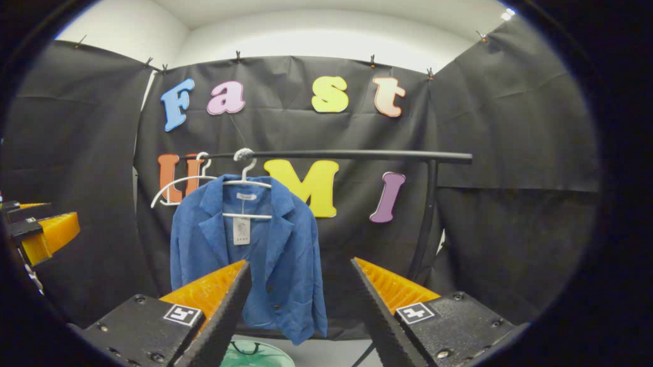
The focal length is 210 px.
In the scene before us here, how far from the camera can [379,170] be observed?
3.294 feet

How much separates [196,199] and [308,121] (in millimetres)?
731

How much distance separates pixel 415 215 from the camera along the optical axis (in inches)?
40.25

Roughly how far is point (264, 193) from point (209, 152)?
610 millimetres

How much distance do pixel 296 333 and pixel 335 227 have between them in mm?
607

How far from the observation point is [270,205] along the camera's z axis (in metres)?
0.528

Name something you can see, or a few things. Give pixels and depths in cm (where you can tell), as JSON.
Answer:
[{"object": "paper tag", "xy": [241, 230], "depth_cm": 51.3}, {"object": "cable", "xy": [354, 365]}, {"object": "jacket", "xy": [248, 255], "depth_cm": 52.4}]

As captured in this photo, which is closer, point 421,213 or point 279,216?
point 279,216

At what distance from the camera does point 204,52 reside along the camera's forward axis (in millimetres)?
946

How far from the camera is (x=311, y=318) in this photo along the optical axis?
472 millimetres

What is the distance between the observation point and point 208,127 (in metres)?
0.907

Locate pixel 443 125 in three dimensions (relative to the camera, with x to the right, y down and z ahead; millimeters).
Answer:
(697, -376, 995)

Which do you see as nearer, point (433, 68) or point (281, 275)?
point (281, 275)

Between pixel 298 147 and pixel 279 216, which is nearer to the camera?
pixel 279 216

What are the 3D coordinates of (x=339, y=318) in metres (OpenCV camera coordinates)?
(0.122, 0.990, 1.040)

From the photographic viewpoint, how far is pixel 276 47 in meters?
1.031

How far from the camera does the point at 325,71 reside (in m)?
1.018

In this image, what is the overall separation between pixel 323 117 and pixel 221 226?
0.798 metres
